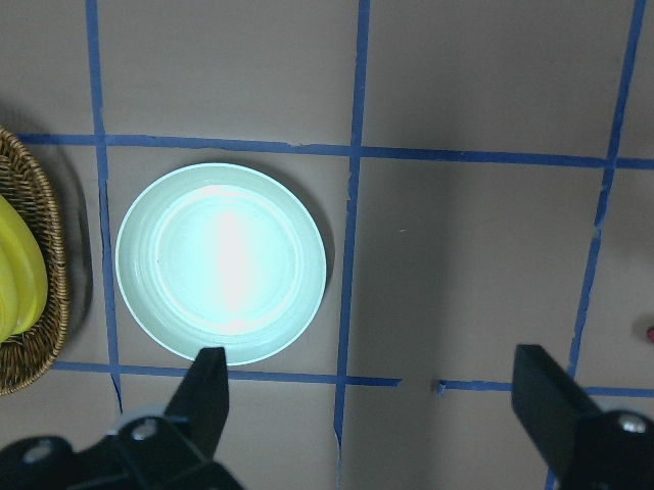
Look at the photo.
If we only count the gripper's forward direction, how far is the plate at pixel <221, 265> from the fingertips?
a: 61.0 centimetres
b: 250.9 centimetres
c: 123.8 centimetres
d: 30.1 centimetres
d: 30.1 centimetres

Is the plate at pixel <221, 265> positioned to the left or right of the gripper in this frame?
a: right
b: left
b: left

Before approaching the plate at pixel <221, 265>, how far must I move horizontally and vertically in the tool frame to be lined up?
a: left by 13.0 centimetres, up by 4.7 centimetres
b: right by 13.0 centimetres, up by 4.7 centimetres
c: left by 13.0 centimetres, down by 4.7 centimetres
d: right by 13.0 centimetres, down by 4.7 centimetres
c: left by 13.0 centimetres, down by 4.7 centimetres

